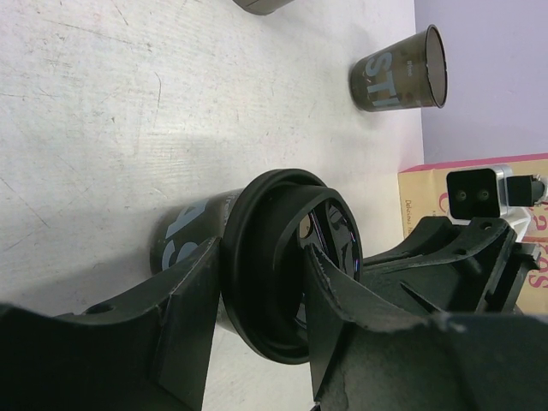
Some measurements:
depth at point (469, 32) - 24.8 in
depth at point (342, 82) - 15.6 in
depth at point (172, 239) - 7.5 in
depth at point (415, 217) - 20.7 in
depth at point (182, 330) - 3.3 in
depth at point (507, 89) - 23.7 in
